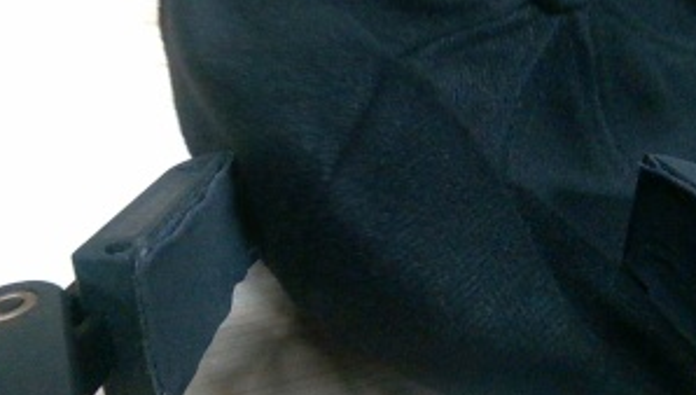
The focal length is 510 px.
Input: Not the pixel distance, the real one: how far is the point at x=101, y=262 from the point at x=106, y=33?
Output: About 11.1 centimetres.
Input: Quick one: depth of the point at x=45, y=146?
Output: About 14.4 centimetres.
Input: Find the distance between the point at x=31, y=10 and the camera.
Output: About 15.2 centimetres.
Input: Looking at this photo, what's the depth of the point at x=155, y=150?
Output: About 15.0 centimetres.
